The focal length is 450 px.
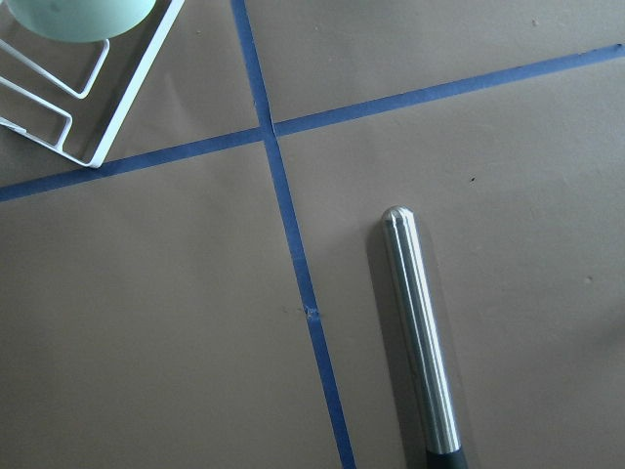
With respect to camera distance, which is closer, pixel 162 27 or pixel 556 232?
pixel 162 27

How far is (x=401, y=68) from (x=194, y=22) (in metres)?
0.15

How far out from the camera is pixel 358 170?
1.065 feet

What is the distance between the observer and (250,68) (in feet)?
1.05

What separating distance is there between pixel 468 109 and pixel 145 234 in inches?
9.71

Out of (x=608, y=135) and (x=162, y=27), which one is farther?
(x=608, y=135)

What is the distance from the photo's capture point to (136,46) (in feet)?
1.03

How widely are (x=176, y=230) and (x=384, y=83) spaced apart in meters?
0.18

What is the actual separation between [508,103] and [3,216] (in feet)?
1.20

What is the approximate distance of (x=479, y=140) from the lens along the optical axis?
0.33 metres

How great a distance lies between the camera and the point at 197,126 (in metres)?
0.32

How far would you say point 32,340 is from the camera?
31.9 centimetres

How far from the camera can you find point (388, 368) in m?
0.33

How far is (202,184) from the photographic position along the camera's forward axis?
1.053 ft

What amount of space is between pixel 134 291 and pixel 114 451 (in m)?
0.12

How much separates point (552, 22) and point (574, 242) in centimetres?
16.0

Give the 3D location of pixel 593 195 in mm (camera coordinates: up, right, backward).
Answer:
(30, 205, -332)

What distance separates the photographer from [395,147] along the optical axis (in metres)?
0.33

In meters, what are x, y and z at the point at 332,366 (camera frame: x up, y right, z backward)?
(-0.094, 0.014, -0.329)

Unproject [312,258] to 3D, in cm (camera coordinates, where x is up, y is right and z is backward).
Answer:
(-1.5, -0.1, -32.6)
